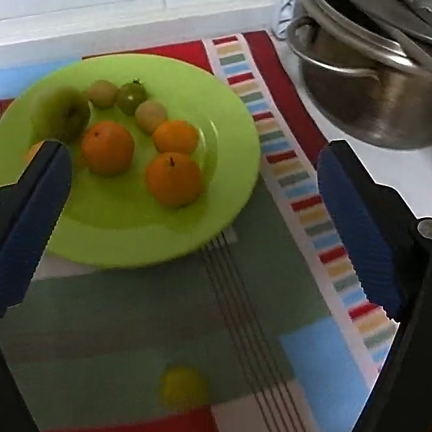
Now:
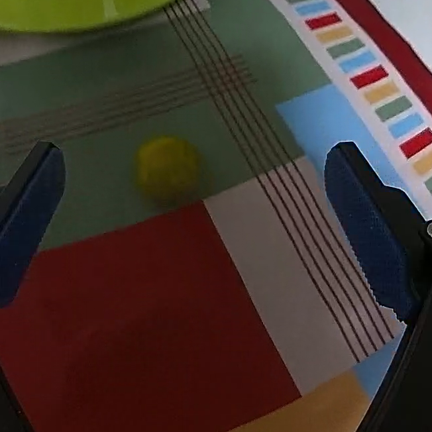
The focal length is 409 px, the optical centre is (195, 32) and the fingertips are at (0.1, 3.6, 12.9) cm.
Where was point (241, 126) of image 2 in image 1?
[248, 354]
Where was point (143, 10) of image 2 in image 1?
[179, 252]
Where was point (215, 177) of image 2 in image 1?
[219, 395]
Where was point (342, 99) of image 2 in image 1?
[337, 330]
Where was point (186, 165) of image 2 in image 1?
[199, 393]
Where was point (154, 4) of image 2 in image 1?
[190, 247]
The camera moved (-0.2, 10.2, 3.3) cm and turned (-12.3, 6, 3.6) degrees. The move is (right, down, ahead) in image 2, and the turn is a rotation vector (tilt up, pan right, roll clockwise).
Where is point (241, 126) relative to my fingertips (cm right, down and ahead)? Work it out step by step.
Match in image 1: (248, 354)
Lens distortion: too large to triangulate
Depth by eye ≈ 19.8 cm
Right of the camera ≈ 2.3 cm
Down from the camera ≈ 4.7 cm
From the fingertips = (right, down, depth) − fingertips = (2.3, 4.7, 19.8) − (0.1, 3.6, 12.9) = (2.2, 1.1, 6.9) cm
Between the fingers? no
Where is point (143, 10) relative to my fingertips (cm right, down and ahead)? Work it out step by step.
Match in image 1: (179, 252)
Lens distortion: too large to triangulate
Depth by eye ≈ 22.6 cm
Right of the camera = (x − centre x) × depth ÷ focal length = (143 − 195) × 22.6 ÷ 409 = -2.9 cm
Down from the camera = (y − centre y) × depth ÷ focal length = (10 − 32) × 22.6 ÷ 409 = -1.2 cm
From the fingertips = (right, down, depth) − fingertips = (-2.9, -1.2, 22.6) − (0.1, 3.6, 12.9) = (-3.0, -4.8, 9.7) cm
Between the fingers? no
